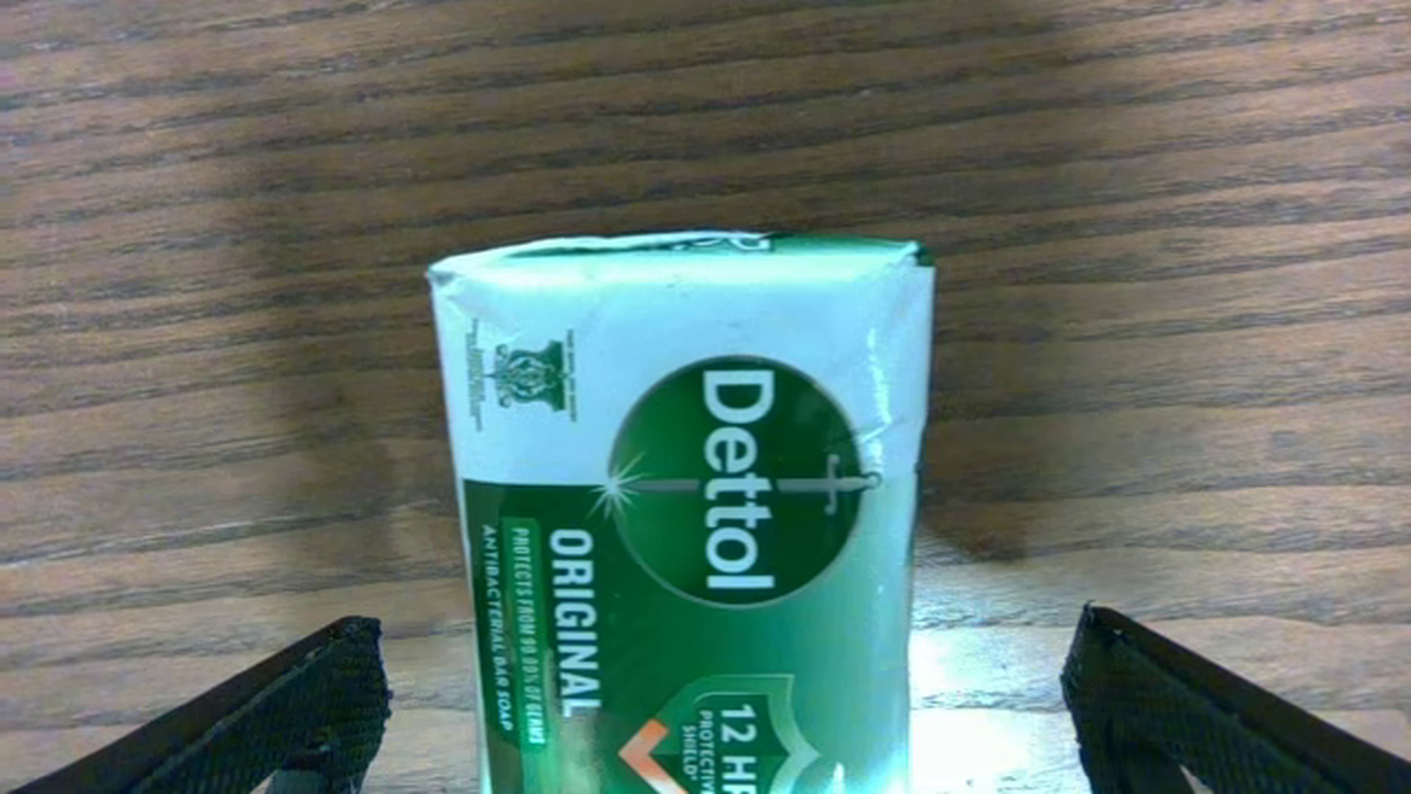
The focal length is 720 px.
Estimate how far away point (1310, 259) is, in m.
0.101
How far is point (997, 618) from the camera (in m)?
0.110
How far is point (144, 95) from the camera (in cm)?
9.8
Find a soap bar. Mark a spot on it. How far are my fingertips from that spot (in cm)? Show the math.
Where the fingertips would meet: pixel (704, 652), depth ≈ 9.5 cm
Soap bar: pixel (684, 371), depth ≈ 7.5 cm
Forward = object depth − fingertip depth = 7.5 − 9.5 = -2.0 cm
Right of the fingertips ≈ -0.2 cm
Down from the fingertips ≈ -3.7 cm
Total distance = √(forward² + right² + down²) = √((-2.0)² + (-0.2)² + (-3.7)²) = 4.2 cm
